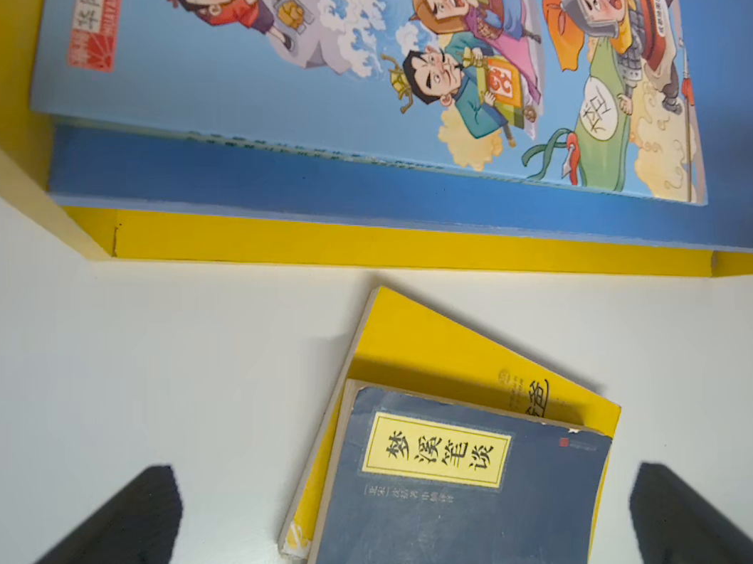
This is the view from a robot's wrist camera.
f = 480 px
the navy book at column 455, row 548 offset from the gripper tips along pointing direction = 105 millimeters
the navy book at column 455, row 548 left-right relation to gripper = right
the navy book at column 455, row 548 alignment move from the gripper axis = right by 31 millimeters, down by 198 millimeters
